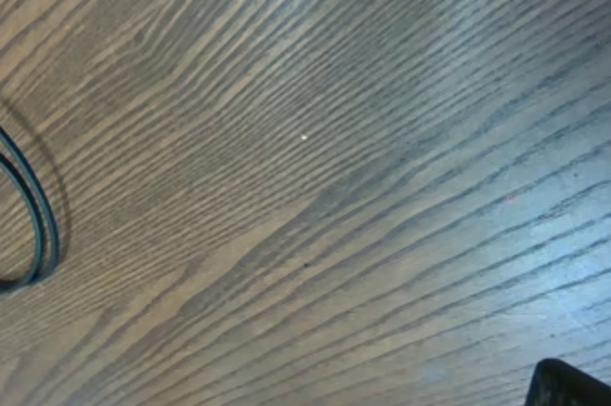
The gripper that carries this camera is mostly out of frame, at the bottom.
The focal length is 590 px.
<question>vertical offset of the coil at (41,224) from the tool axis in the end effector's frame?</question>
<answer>down: 82 mm</answer>
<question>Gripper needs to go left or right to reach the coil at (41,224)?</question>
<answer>left</answer>
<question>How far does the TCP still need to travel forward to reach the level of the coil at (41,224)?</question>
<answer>196 mm</answer>
